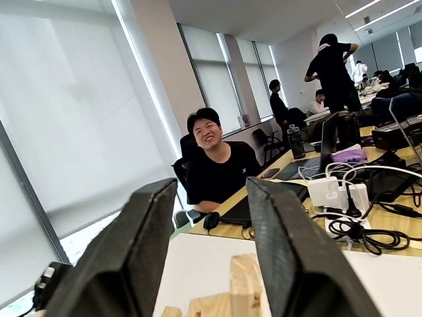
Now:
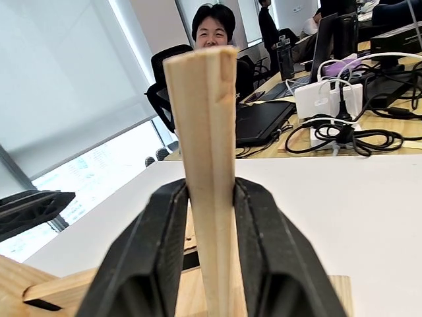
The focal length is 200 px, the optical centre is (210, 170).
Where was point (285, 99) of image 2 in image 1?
[298, 182]
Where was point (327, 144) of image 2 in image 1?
[341, 238]
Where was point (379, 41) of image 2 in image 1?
[379, 134]
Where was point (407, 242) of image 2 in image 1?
out of view
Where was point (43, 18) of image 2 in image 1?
[97, 105]
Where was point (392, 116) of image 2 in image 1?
[398, 212]
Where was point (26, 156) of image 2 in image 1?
[59, 217]
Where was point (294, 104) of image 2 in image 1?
[307, 189]
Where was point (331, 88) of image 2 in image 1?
[339, 185]
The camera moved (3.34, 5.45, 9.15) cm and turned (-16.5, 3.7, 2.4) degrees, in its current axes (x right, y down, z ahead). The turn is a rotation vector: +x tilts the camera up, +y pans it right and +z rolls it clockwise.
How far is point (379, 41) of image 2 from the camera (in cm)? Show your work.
Match in image 1: (379, 134)
Lens distortion: small
Without the rotation = (379, 134) rotated by (16.5, -3.7, -2.4) degrees = (371, 66)
Shift in y = 66 - 41 = 25 px
Pixels from centre = 66 - 170 = -104 px
Depth = (focal length * move down - pixels from centre * move ahead) / shift = (200 * 5.45 - (-104) * 9.15) / 25 = (1090 - (-951.6)) / 25 = 2041.6 / 25 = 81.7 cm
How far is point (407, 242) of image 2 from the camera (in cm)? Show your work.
Match in image 1: out of view, so can't triangulate
Depth by eye: about 20.9 cm
